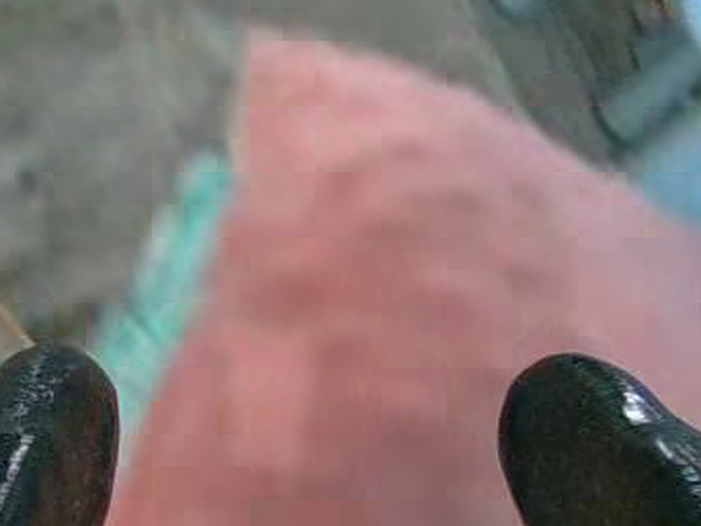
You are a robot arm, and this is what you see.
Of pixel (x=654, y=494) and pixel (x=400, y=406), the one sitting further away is pixel (x=400, y=406).
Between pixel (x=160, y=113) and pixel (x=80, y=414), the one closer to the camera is pixel (x=80, y=414).
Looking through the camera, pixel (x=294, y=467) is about six inches away.
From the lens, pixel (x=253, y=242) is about eight inches away.
